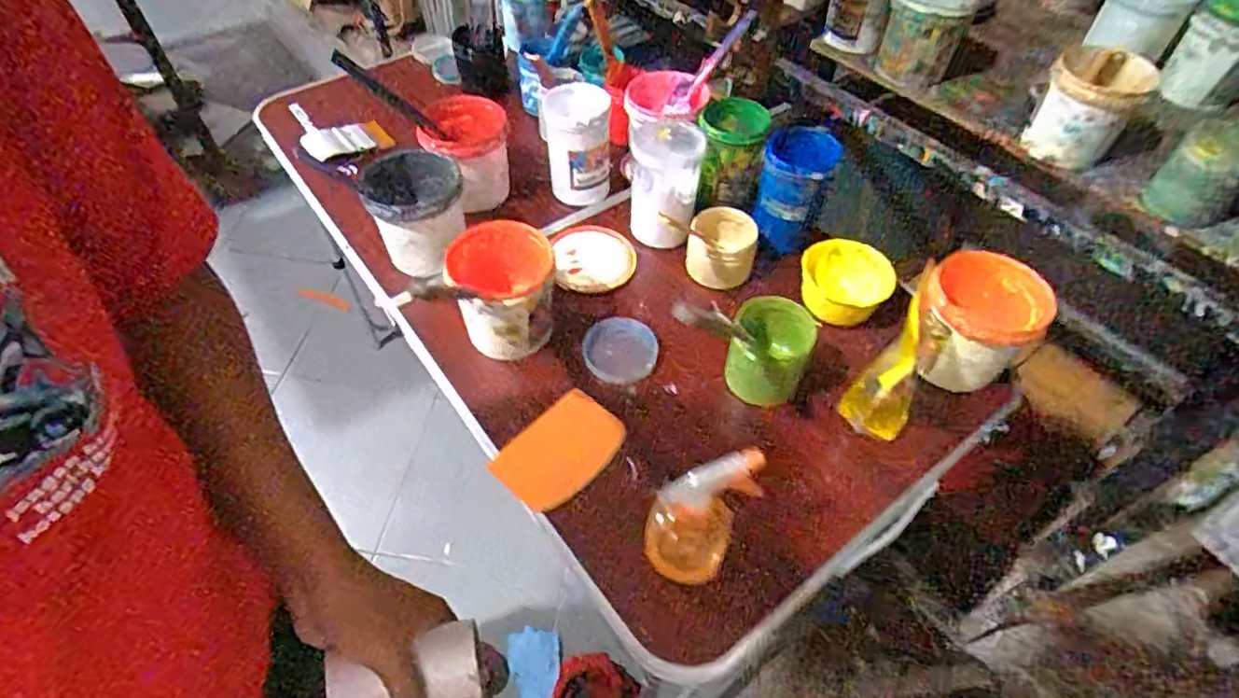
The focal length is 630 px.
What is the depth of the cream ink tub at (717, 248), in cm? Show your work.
Edges: (722, 206), (722, 291)
Physical size ≈ 11.5 cm
Size in the image = 291 - 206 = 85 px
Depth = focal length · physical size / size in the image = 630 · 11.5 / 85 = 85.2 cm
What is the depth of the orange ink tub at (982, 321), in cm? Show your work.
Edges: (908, 319), (1054, 319)
Physical size ≈ 17.3 cm
Size in the image = 1054 - 908 = 146 px
Depth = focal length · physical size / size in the image = 630 · 17.3 / 146 = 74.7 cm
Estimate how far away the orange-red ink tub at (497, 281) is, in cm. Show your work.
Edges: (499, 219), (499, 360)
Physical size ≈ 17.6 cm
Size in the image = 360 - 219 = 141 px
Depth = focal length · physical size / size in the image = 630 · 17.6 / 141 = 78.6 cm
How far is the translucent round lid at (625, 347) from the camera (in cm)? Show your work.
Edges: (581, 351), (659, 351)
Physical size ≈ 9.9 cm
Size in the image = 659 - 581 = 78 px
Depth = focal length · physical size / size in the image = 630 · 9.9 / 78 = 80.0 cm
